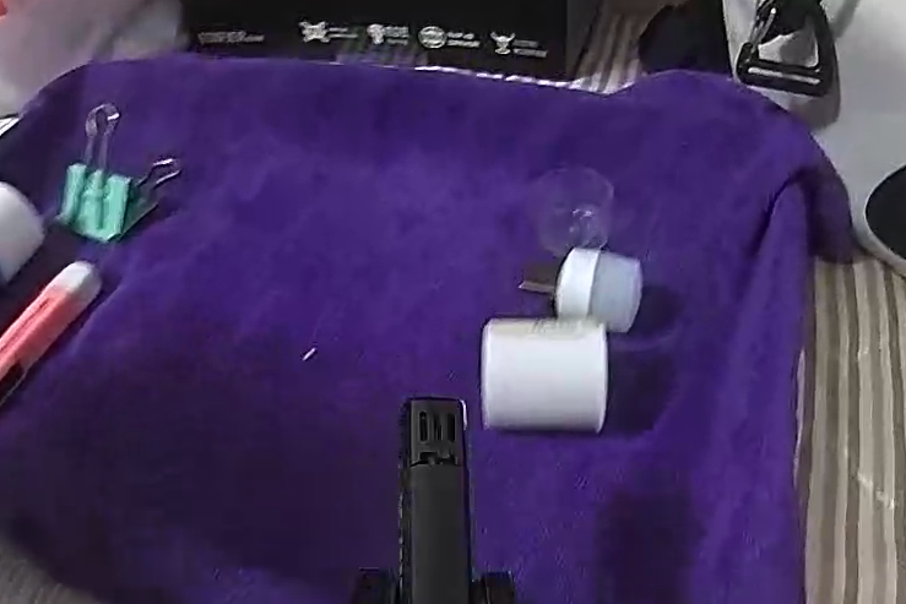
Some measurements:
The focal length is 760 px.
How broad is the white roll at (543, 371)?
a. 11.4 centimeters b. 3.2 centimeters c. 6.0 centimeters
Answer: b
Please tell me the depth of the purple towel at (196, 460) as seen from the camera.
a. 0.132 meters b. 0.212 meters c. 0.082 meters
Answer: b
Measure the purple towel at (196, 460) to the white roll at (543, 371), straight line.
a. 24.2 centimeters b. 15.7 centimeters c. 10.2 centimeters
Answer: c
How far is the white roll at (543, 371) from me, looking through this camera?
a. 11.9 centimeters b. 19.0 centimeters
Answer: b
